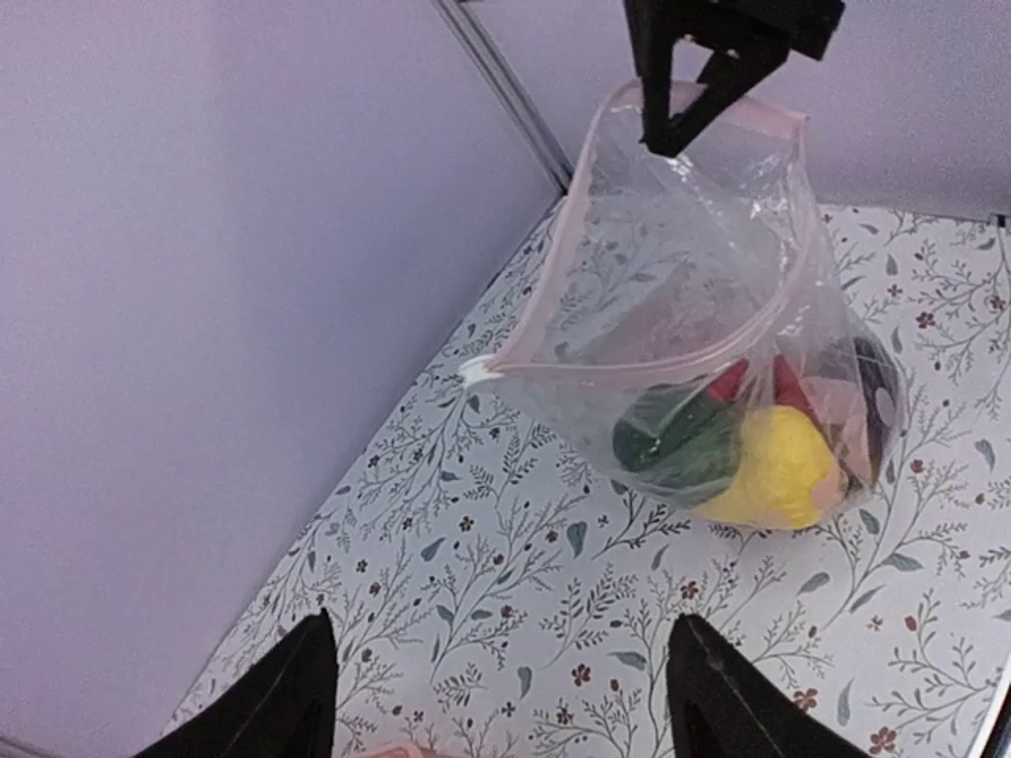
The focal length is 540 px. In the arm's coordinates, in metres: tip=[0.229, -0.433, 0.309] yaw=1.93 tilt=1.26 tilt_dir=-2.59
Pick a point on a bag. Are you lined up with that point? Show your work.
Bag: pixel (735, 395)
Spot straight below the gripper: (732, 722)
Gap right in the picture: about 0.057 m
Gap up in the picture: about 0.142 m
Picture right, in the arm's axes = (cos(yaw), sin(yaw)) = (cos(1.93), sin(1.93)) = (-0.352, 0.936)
Picture up, in the arm's axes = (-sin(yaw), cos(yaw)) = (-0.936, -0.352)
Move = gap right * picture right + gap up * picture up = 0.057 * (-0.352, 0.936) + 0.142 * (-0.936, -0.352) = (-0.153, 0.003) m
New position = tip + move = (0.229, -0.433) + (-0.153, 0.003) = (0.076, -0.430) m
Length of the move = sqrt((-0.153)^2 + 0.003^2) = 0.153 m
Lined up (within 0.02 m)? 0.153 >= 0.02, so no
